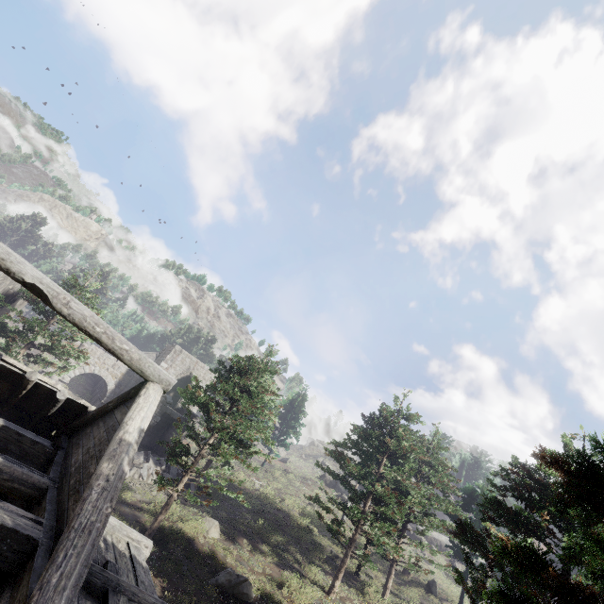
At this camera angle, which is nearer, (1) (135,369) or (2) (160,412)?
(1) (135,369)

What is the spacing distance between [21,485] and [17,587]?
2.63m

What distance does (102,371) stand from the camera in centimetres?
2936

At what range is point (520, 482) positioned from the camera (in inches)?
473

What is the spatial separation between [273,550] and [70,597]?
19322 mm

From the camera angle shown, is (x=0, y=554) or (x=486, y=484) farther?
(x=486, y=484)

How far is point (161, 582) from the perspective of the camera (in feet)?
35.8

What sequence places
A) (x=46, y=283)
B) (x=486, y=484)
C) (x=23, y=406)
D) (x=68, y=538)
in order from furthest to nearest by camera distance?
1. (x=486, y=484)
2. (x=23, y=406)
3. (x=46, y=283)
4. (x=68, y=538)

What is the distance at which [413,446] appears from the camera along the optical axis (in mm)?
18828

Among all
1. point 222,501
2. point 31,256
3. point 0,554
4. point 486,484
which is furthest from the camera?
point 31,256

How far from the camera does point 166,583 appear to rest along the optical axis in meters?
11.0

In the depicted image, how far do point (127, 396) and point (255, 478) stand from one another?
29.6m

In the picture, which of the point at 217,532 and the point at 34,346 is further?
the point at 34,346

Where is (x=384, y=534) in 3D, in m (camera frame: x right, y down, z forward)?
(5.09, 14.35, 18.62)

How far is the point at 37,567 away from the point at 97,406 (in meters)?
31.3

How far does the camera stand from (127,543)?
6.52 m

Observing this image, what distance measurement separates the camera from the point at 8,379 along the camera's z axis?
820 cm

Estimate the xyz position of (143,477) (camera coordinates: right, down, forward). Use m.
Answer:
(-9.87, 10.93, 18.86)

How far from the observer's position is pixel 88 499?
4.23 meters

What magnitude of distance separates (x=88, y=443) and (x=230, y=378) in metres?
9.01

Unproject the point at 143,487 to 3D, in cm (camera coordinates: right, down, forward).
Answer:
(-939, 1101, 1794)

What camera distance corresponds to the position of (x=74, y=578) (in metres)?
3.37

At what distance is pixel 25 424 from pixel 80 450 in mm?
3942
